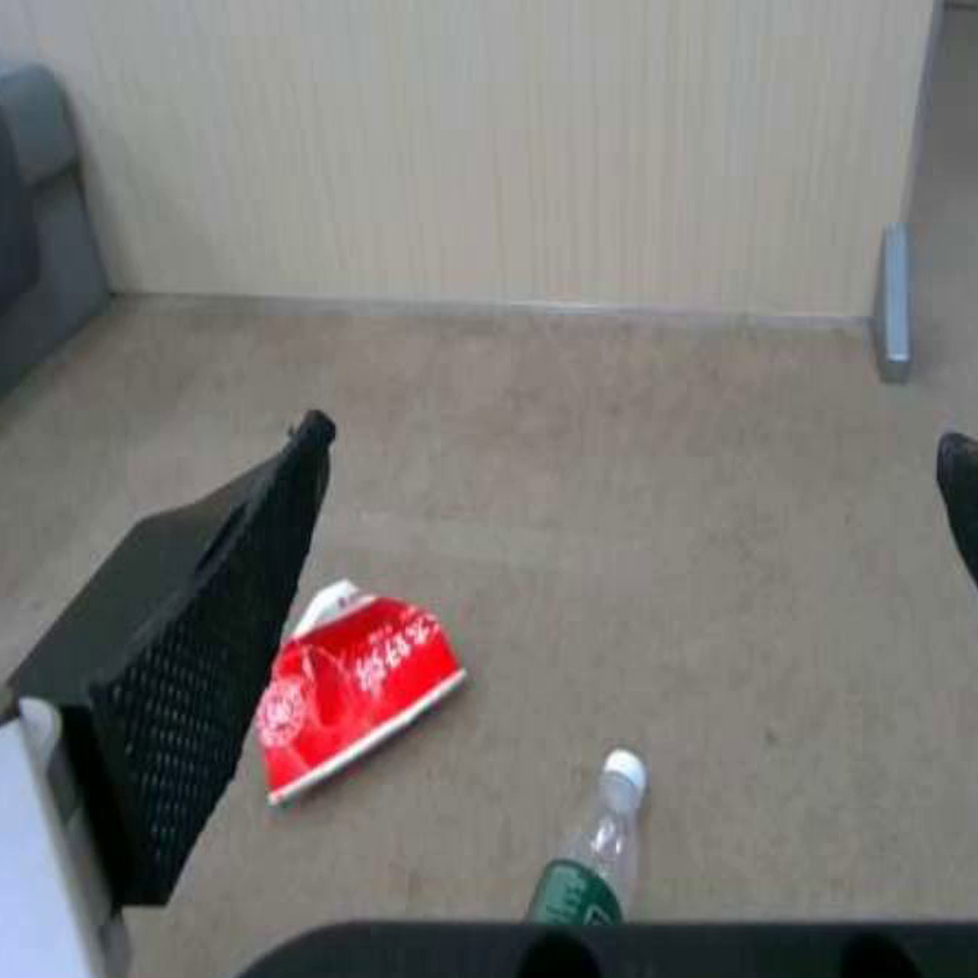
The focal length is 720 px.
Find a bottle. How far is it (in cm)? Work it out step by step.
Position in the image: (589, 883)
Opposite edges: (571, 831), (638, 865)
Apparent span = sqrt((638 - 571)^2 + (865 - 831)^2) = 75 px
Real span ≈ 4.9 cm
Distance from the camera = focal length * real span / apparent span = 720 * 4.9 / 75 = 47.0 cm
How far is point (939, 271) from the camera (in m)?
1.181
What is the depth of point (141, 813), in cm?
7.4
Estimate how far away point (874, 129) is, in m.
0.948
